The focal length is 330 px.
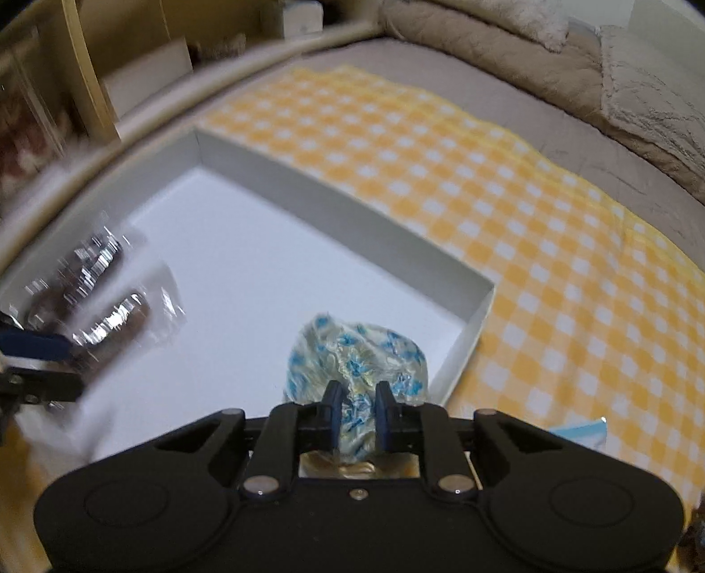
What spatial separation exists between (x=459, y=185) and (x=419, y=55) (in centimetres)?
45.4

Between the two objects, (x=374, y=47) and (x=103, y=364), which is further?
(x=374, y=47)

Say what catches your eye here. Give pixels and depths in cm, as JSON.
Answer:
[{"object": "shallow white tray", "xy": [337, 207], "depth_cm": 24.6}, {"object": "bed", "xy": [466, 77], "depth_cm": 52.1}]

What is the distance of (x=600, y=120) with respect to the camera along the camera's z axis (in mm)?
462

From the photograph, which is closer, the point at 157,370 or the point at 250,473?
the point at 250,473

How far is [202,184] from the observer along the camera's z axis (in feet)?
0.993

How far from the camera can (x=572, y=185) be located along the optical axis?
1.146 feet

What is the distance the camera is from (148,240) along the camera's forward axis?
10.21 inches

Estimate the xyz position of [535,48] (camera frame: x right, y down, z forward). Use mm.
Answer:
(380, -517, 491)

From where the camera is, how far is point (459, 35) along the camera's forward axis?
0.537 m

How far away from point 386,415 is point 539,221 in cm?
30.0

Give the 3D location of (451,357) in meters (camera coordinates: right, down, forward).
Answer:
(0.066, 0.047, 0.212)

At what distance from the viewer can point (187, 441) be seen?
6.9cm

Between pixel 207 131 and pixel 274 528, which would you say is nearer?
pixel 274 528

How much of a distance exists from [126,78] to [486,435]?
576 mm

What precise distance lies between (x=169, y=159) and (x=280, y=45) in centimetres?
41.3

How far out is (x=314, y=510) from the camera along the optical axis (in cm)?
4.8

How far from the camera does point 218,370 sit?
0.671 feet
